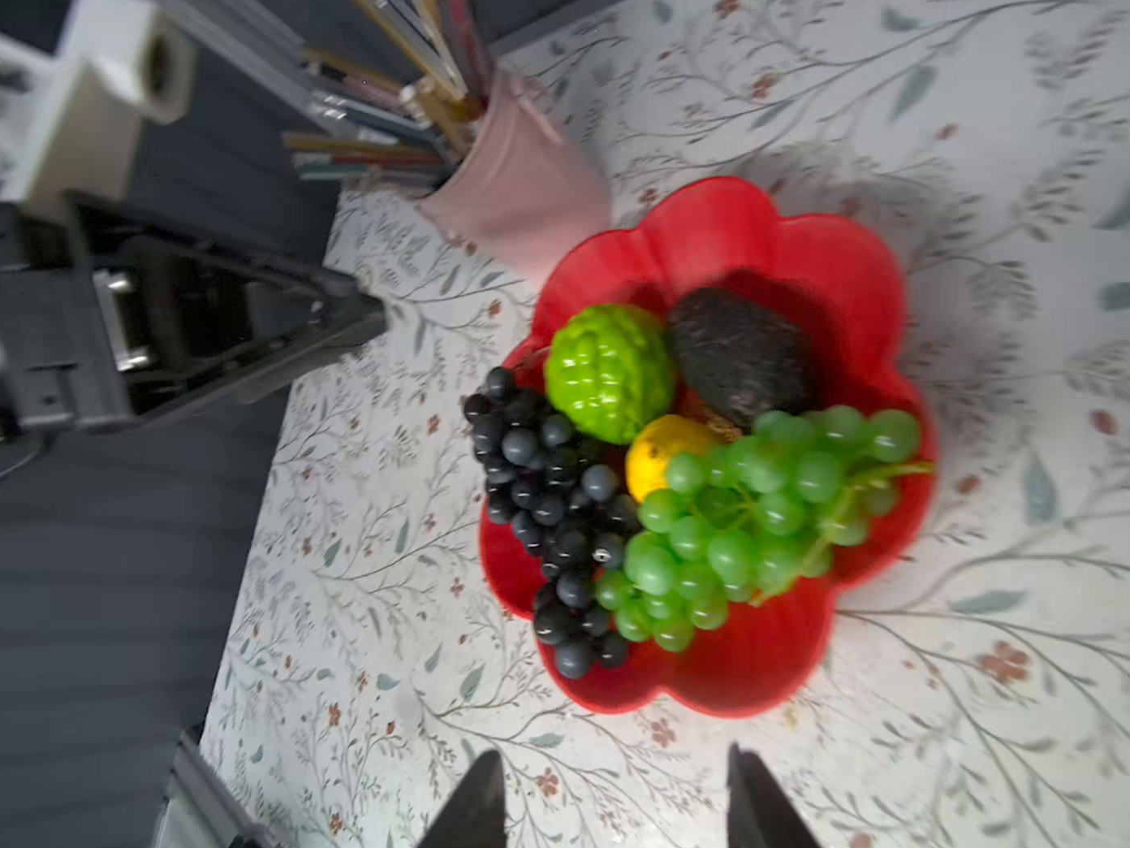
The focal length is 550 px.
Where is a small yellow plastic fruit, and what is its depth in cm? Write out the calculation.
Location: (671, 437)
Edges: (626, 479), (698, 422)
Span in the image = sqrt((698 - 626)**2 + (479 - 422)**2) = 92 px
Physical span ~ 4.4 cm
Distance from the camera = focal length * physical span / span in the image = 550 * 4.4 / 92 = 26.3 cm
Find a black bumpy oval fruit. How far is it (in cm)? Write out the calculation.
Location: (741, 352)
Edges: (681, 373), (803, 333)
Span in the image = sqrt((803 - 681)**2 + (373 - 333)**2) = 128 px
Physical span ~ 5.9 cm
Distance from the camera = focal length * physical span / span in the image = 550 * 5.9 / 128 = 25.4 cm
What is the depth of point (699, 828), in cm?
27.4
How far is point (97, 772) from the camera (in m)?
0.583
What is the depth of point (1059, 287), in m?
0.229
